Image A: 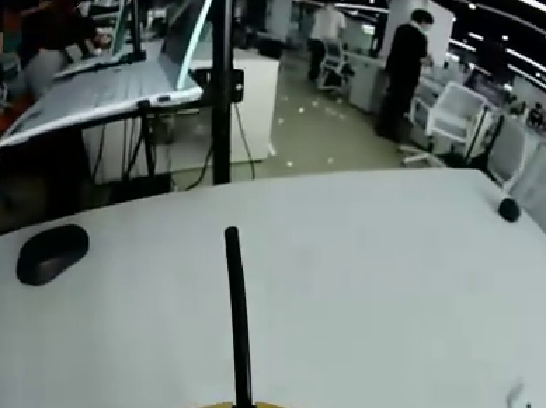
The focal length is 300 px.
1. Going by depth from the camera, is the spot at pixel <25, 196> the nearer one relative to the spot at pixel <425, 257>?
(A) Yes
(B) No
(B)
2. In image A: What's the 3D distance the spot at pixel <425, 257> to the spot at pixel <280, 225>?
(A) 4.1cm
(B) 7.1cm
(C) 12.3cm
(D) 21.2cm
(D)
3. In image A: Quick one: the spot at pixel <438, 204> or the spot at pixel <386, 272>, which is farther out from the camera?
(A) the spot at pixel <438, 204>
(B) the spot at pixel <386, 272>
(A)
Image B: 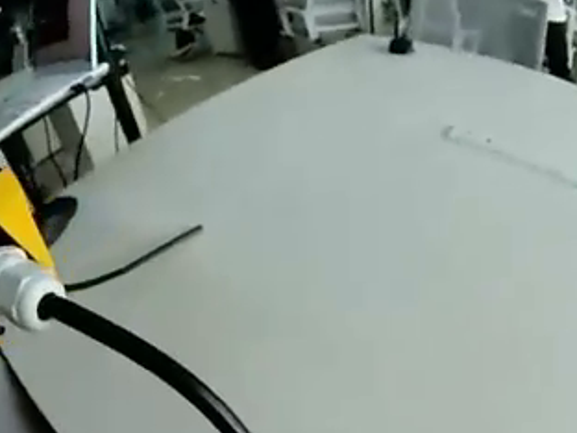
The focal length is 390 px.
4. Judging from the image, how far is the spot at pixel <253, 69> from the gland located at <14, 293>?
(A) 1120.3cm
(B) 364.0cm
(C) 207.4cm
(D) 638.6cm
(B)
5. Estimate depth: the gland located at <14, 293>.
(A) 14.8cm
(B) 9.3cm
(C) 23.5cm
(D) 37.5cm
(B)
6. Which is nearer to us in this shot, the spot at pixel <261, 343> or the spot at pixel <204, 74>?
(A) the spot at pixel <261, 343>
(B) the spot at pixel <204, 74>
(A)
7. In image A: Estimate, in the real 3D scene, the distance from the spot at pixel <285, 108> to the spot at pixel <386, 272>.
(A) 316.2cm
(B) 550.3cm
(A)
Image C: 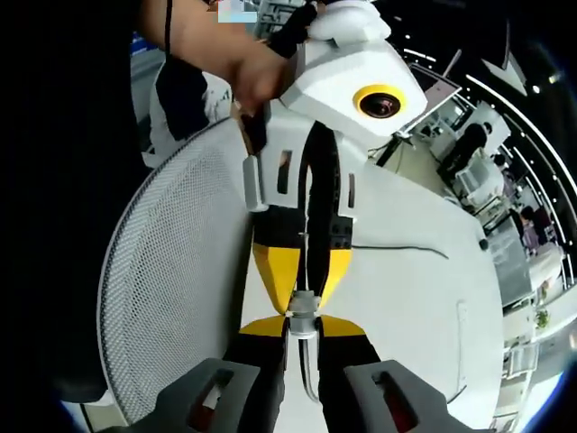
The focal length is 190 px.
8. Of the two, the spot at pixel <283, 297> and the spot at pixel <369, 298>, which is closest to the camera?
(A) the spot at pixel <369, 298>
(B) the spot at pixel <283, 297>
(B)
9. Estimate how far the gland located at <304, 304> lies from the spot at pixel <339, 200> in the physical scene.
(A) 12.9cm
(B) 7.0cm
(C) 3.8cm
(B)
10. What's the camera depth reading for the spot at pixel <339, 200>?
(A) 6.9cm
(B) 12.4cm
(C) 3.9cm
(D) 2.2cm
(B)
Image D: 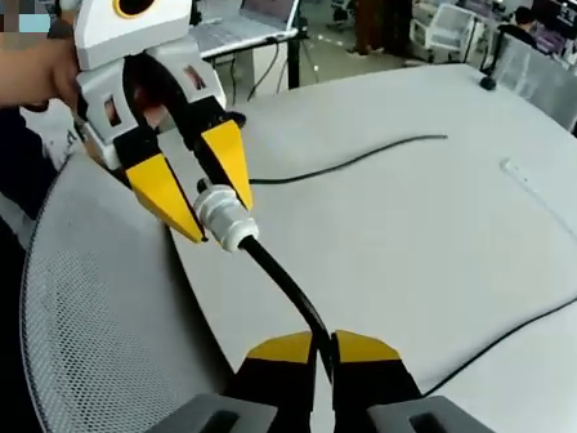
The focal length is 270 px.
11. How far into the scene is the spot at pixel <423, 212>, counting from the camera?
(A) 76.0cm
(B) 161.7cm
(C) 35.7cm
(C)
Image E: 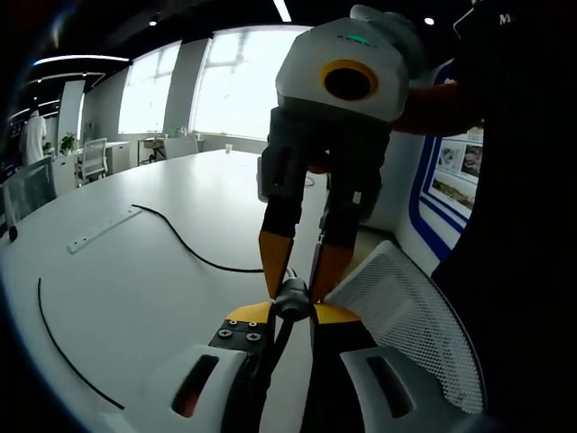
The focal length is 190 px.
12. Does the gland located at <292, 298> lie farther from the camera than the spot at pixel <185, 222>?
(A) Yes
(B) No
(B)
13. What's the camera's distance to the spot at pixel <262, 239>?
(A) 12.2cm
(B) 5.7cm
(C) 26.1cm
(A)
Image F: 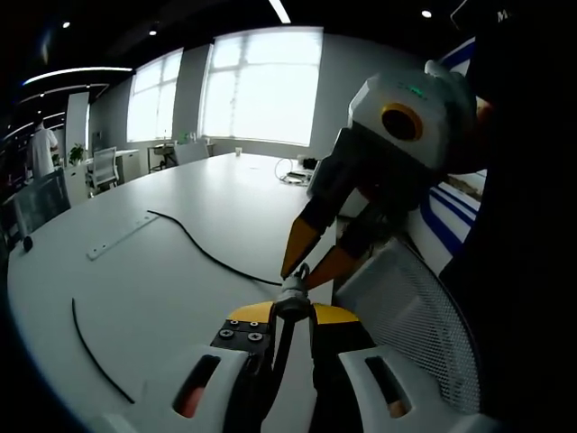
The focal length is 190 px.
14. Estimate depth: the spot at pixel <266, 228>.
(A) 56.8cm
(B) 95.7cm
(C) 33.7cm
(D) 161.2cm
(A)
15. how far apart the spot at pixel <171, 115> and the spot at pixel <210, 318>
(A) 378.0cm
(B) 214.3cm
(A)
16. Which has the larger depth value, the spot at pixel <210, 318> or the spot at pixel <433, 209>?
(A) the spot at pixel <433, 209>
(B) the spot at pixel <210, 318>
(A)
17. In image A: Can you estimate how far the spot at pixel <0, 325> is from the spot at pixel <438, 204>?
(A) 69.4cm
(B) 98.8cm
(A)
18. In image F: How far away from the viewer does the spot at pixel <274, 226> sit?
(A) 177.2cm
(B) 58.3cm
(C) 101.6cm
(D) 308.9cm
(B)
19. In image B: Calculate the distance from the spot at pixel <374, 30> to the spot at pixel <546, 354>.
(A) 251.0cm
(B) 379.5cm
(B)
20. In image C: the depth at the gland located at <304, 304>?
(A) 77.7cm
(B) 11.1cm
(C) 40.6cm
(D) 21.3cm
(B)
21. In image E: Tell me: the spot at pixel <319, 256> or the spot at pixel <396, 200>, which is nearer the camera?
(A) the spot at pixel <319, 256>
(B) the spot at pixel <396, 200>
(A)
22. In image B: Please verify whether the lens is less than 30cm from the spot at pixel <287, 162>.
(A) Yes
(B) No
(B)
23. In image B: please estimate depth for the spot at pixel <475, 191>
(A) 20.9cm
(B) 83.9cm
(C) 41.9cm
(C)
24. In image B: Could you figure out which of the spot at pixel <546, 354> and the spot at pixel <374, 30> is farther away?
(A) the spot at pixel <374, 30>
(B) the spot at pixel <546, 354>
(A)
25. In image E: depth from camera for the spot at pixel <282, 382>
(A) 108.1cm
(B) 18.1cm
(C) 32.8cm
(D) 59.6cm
(B)
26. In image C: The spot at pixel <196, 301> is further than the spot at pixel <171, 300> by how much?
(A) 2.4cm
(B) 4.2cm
(B)
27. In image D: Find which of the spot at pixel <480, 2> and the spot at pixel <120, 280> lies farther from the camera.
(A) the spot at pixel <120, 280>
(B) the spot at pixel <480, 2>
(B)
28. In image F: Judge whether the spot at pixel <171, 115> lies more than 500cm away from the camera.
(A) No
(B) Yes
(A)
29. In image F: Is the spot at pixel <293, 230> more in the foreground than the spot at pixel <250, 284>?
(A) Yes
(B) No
(A)
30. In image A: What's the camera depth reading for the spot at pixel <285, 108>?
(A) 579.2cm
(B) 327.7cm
(B)
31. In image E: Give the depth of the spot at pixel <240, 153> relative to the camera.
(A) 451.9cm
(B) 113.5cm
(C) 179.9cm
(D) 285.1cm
(C)
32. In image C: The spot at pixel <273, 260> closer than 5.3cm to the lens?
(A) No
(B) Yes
(A)
